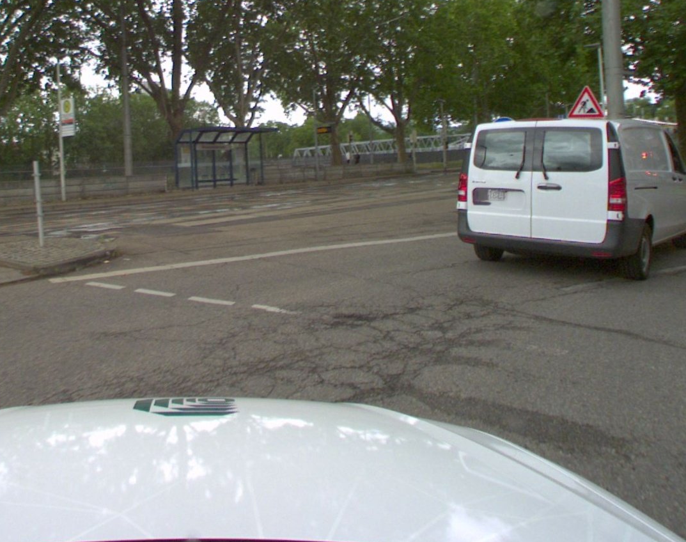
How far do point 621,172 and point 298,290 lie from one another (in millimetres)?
3630

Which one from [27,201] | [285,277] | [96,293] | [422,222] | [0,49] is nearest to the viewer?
[96,293]

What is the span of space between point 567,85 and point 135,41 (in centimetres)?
6705

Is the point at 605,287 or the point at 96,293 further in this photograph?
the point at 605,287

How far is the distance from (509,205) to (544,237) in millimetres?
494

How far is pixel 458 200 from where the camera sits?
826 cm

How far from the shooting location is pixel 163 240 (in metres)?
9.89

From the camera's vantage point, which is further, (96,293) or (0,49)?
(0,49)

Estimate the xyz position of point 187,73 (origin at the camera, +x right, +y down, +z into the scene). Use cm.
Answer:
(-956, -1194, 3642)

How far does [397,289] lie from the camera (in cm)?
711

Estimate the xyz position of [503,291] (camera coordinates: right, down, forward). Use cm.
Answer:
(156, 16, 730)

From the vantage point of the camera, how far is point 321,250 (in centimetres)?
940

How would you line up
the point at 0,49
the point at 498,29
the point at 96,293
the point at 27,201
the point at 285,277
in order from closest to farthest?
the point at 96,293
the point at 285,277
the point at 27,201
the point at 0,49
the point at 498,29

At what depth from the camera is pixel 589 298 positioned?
7.20 m

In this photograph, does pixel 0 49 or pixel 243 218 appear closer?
pixel 243 218

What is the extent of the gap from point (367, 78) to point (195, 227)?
37506 millimetres

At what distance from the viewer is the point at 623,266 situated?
8.14 m

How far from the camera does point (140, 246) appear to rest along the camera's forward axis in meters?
9.20

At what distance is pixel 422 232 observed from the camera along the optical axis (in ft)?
37.6

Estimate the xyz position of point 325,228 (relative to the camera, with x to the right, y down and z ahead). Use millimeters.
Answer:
(-390, -763, 11722)

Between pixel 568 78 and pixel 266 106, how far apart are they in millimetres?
53793

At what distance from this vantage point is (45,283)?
6.55 meters

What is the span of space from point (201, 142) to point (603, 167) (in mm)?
21369
